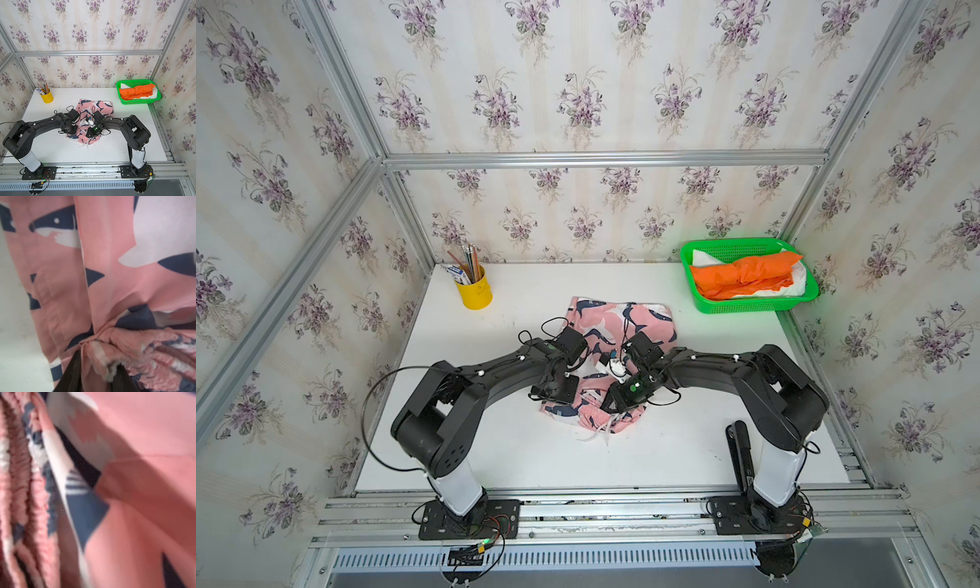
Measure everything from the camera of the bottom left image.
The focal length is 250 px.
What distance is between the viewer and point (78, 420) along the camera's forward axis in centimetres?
9.6

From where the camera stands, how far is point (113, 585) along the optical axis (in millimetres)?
70

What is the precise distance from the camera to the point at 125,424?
0.086 metres

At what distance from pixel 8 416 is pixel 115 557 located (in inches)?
2.28

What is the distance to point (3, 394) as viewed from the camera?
8.6 cm

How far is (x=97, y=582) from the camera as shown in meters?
0.072

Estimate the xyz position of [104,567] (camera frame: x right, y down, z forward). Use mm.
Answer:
(1, 19, 70)

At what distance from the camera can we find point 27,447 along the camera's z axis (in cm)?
8.6

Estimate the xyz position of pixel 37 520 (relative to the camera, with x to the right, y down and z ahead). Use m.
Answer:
(-0.021, 0.010, 0.085)

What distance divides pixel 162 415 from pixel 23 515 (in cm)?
5.3

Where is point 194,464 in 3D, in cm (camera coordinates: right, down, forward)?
(2.7, -0.7, 8.0)

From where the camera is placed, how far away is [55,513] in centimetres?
8.5

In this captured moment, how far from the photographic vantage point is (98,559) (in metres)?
0.070

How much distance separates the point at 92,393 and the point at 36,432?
0.078ft

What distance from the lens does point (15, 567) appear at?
80 millimetres
